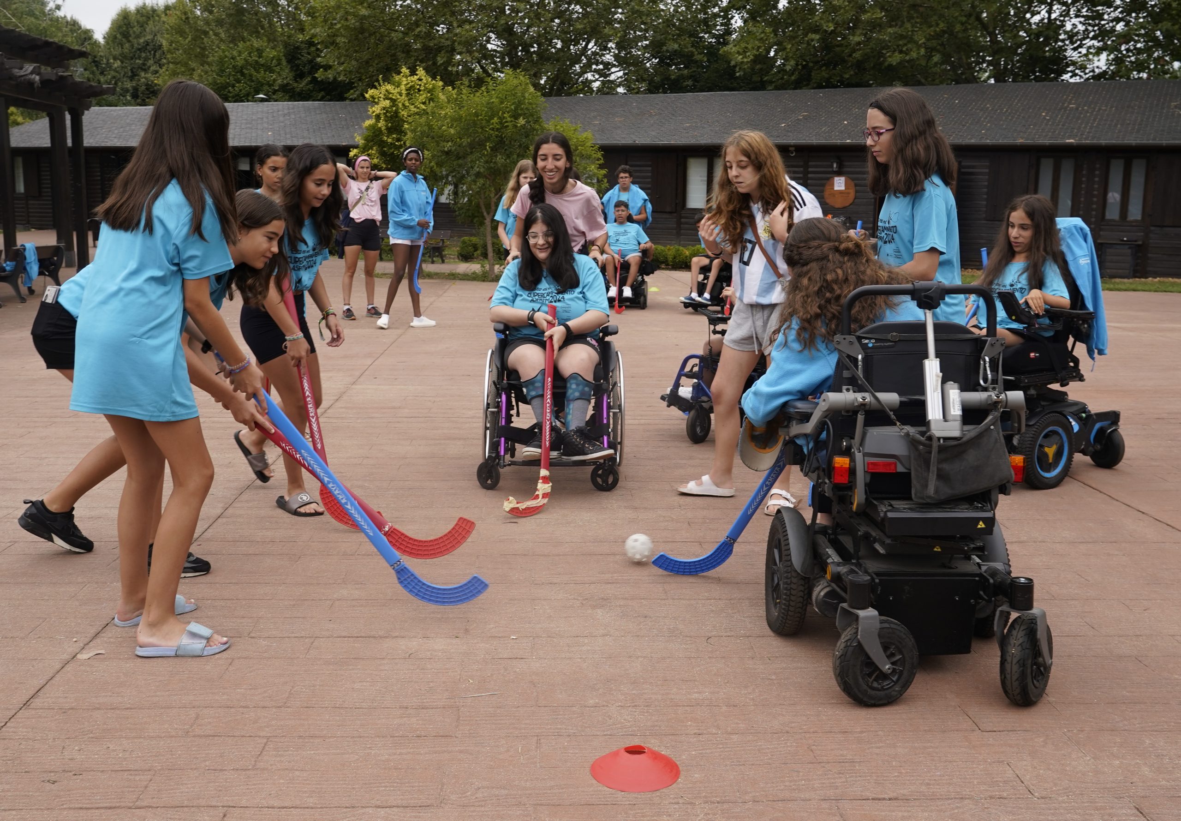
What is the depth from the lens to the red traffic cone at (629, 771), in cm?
301.2
